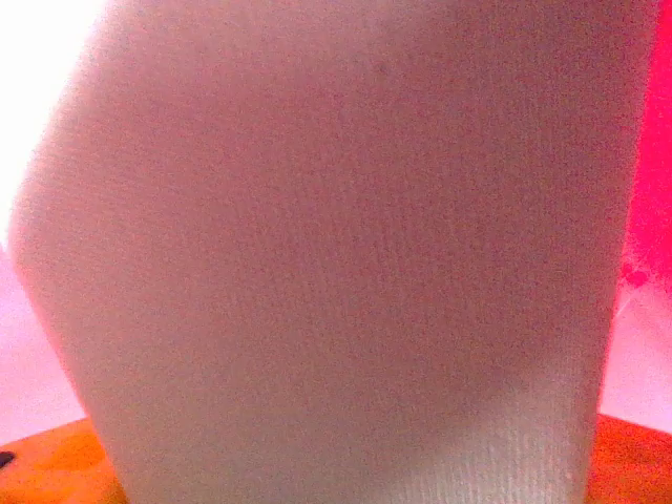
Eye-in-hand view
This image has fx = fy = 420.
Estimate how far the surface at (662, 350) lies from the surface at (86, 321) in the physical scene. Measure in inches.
Best guess: 9.1 inches.
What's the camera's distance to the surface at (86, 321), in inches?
About 2.2 inches from the camera.
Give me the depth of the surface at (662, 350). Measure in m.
I'd estimate 0.191 meters.
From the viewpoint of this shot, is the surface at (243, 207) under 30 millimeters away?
No
